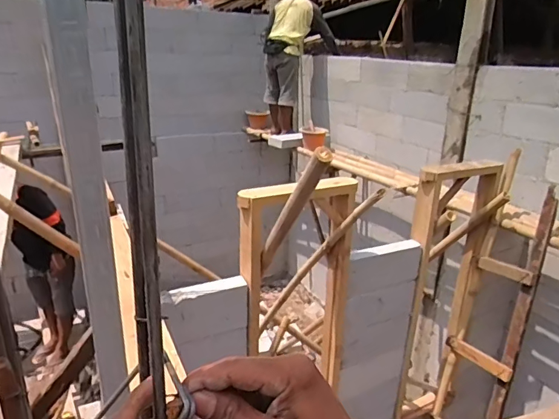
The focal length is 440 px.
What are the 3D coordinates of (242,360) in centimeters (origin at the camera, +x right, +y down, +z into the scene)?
(-2.4, 10.0, 29.5)

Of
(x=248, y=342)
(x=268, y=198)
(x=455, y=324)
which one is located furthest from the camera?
(x=455, y=324)

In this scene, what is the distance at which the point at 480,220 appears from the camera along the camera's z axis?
2060mm

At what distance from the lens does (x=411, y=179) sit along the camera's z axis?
2.768m

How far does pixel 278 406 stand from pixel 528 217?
2.337 m

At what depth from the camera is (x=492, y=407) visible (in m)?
2.113

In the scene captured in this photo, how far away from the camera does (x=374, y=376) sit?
86.81 inches

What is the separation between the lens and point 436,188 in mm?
1975

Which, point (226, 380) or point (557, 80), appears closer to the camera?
point (226, 380)

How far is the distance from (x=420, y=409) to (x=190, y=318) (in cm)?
165.2

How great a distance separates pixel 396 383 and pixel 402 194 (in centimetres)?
115.8

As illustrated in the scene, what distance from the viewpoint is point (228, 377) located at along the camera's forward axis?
29.1 centimetres

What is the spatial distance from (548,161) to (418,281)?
3.170 ft

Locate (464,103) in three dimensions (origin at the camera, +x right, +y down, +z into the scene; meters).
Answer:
(1.122, -0.640, 2.650)

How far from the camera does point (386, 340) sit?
217.4 centimetres

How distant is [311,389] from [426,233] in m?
1.951

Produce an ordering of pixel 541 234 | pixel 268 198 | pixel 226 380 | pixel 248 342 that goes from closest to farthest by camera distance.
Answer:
pixel 226 380 → pixel 268 198 → pixel 248 342 → pixel 541 234

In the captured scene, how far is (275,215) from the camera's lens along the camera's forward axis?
5.211 ft

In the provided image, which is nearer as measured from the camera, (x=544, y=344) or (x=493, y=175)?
(x=493, y=175)

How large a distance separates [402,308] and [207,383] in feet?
6.490

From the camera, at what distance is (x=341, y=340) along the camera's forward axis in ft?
6.836

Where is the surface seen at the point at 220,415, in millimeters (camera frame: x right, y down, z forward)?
(-38, 134, 291)
